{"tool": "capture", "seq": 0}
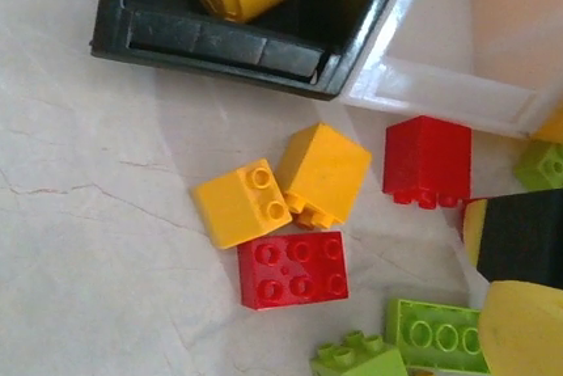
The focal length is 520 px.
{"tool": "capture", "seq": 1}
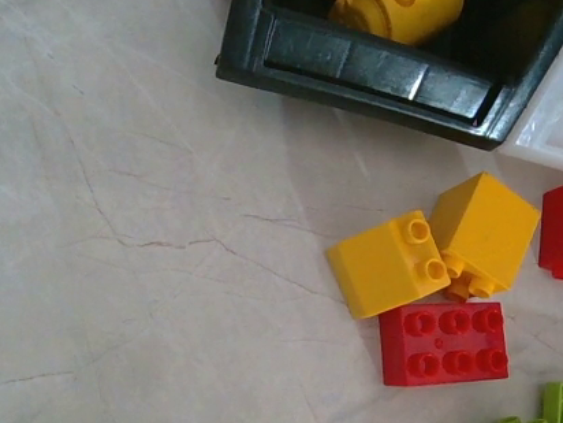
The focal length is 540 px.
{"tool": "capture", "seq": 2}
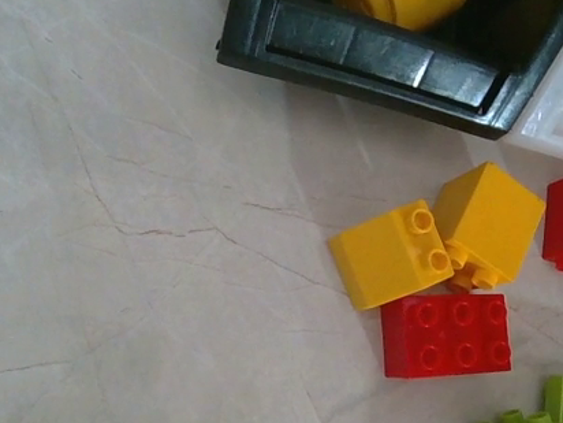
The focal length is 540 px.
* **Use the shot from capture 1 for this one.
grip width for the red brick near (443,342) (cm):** 3.2
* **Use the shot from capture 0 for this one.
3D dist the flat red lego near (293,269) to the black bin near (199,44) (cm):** 11.3
